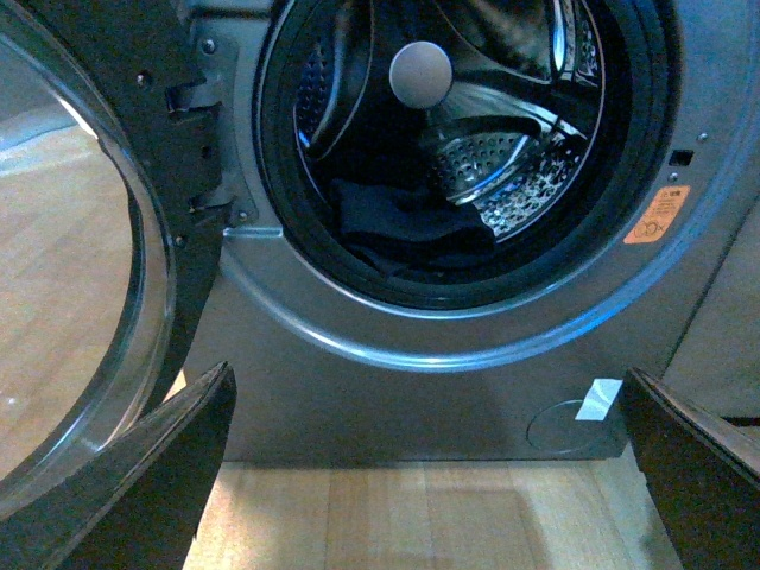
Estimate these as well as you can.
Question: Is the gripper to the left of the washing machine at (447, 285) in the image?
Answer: Yes.

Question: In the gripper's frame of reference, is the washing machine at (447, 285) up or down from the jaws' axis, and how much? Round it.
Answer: 20 cm down.

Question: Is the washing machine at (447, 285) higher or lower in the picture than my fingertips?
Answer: Higher.

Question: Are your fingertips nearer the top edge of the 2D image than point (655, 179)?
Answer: No.

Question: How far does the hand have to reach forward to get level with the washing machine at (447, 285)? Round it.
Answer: 39 cm.

